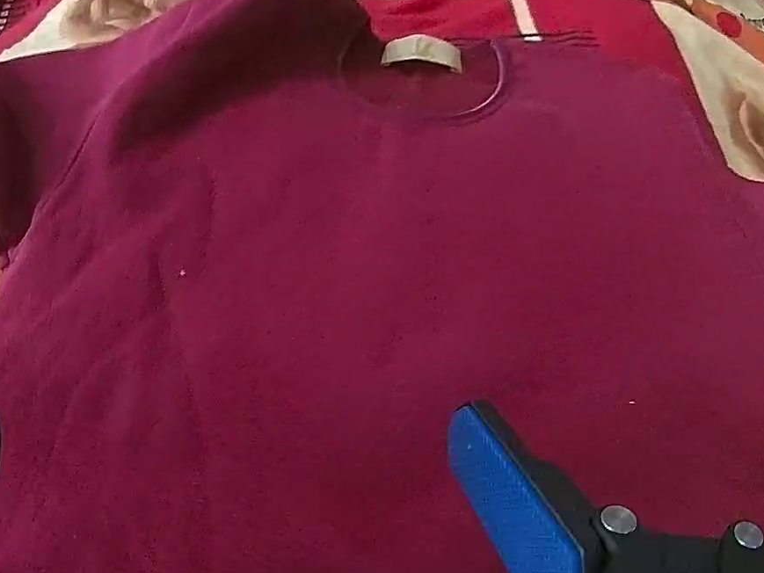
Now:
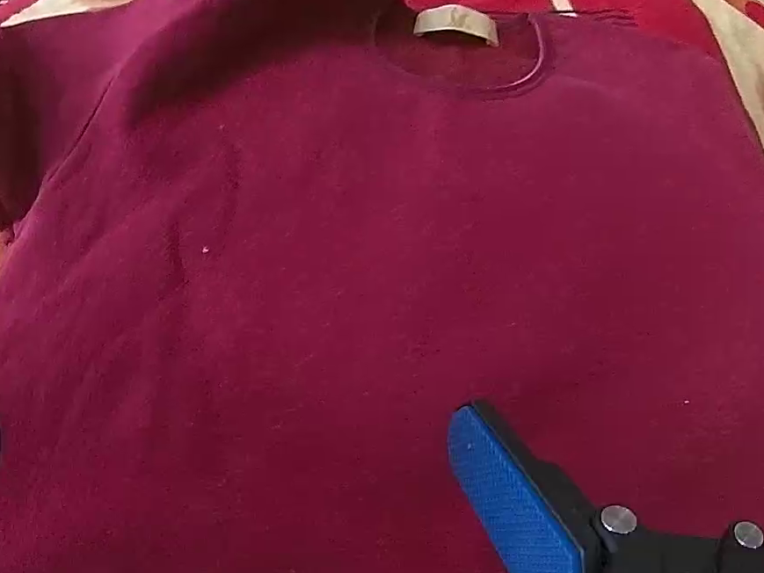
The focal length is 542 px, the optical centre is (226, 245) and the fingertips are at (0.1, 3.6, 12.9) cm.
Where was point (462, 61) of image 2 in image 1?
[425, 89]
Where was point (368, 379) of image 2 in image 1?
[336, 385]
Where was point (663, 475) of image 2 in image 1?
[627, 470]
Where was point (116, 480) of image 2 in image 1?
[107, 480]
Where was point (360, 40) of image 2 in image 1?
[328, 73]
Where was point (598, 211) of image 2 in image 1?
[550, 227]
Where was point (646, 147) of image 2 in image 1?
[598, 165]
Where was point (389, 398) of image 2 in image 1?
[356, 402]
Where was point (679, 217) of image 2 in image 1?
[629, 230]
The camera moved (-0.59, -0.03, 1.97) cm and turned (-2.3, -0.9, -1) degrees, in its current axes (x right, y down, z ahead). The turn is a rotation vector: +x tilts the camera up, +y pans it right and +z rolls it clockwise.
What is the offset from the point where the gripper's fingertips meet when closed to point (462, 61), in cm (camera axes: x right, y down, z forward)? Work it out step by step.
In image 1: (425, 89)
Lens distortion: too large to triangulate
Estimated depth ≈ 24.8 cm
Right of the camera ≈ 12.1 cm
Down from the camera ≈ -9.4 cm
Offset = (right, down, depth) - fingertips = (12.1, -9.4, 24.8) - (0.1, 3.6, 12.9) = (12.0, -13.0, 11.9) cm
If I closed now, would that point be between the fingertips? no
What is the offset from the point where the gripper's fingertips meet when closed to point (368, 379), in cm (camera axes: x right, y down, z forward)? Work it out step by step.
In image 1: (336, 385)
Lens distortion: too large to triangulate
Estimated depth ≈ 16.3 cm
Right of the camera ≈ 4.5 cm
Down from the camera ≈ 4.2 cm
Offset = (right, down, depth) - fingertips = (4.5, 4.2, 16.3) - (0.1, 3.6, 12.9) = (4.4, 0.6, 3.4) cm
If I closed now, would that point be between the fingertips? no
